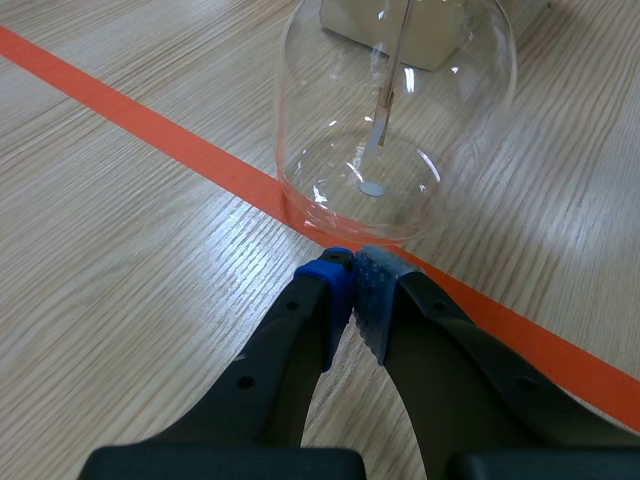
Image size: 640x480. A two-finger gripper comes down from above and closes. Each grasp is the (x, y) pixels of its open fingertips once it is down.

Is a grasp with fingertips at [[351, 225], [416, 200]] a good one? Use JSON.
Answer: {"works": false, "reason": "misses"}

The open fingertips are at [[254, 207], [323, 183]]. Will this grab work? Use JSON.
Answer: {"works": true}

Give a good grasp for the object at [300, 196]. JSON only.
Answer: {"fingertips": [[273, 214], [310, 174]]}

